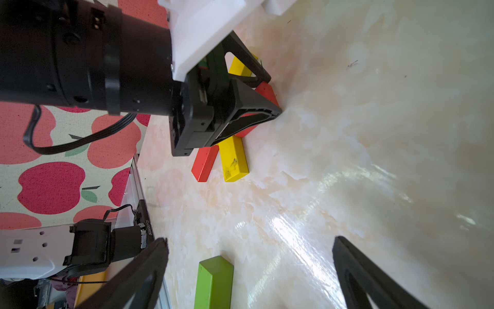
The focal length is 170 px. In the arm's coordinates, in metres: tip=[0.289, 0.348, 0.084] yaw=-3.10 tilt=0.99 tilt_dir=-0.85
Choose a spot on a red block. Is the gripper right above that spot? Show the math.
Red block: pixel (208, 152)
Where the gripper would land: (309, 230)
Gap right in the picture: about -0.136 m
Gap up in the picture: about 0.081 m
Picture right, in the arm's axes = (cos(yaw), sin(yaw)) = (cos(-3.10), sin(-3.10)) = (-0.999, -0.042)
Picture up, in the arm's axes = (-sin(yaw), cos(yaw)) = (0.042, -0.999)
Move = gap right * picture right + gap up * picture up = -0.136 * (-0.999, -0.042) + 0.081 * (0.042, -0.999) = (0.139, -0.075) m
Goal = tip + move = (0.289, 0.348) + (0.139, -0.075) = (0.428, 0.273) m
Distance to move = sqrt(0.139^2 + (-0.075)^2) = 0.158 m
Lined up (within 0.02 m)? 0.158 >= 0.02, so no
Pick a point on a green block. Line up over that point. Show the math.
Green block: pixel (215, 274)
Where the gripper would land: (309, 230)
Gap right in the picture: about -0.097 m
Gap up in the picture: about -0.050 m
Picture right, in the arm's axes = (cos(yaw), sin(yaw)) = (cos(-3.10), sin(-3.10)) = (-0.999, -0.042)
Picture up, in the arm's axes = (-sin(yaw), cos(yaw)) = (0.042, -0.999)
Move = gap right * picture right + gap up * picture up = -0.097 * (-0.999, -0.042) + (-0.050) * (0.042, -0.999) = (0.095, 0.054) m
Goal = tip + move = (0.289, 0.348) + (0.095, 0.054) = (0.384, 0.402) m
Distance to move = sqrt(0.095^2 + 0.054^2) = 0.109 m
Lined up before moving (within 0.02 m)? 0.109 >= 0.02, so no
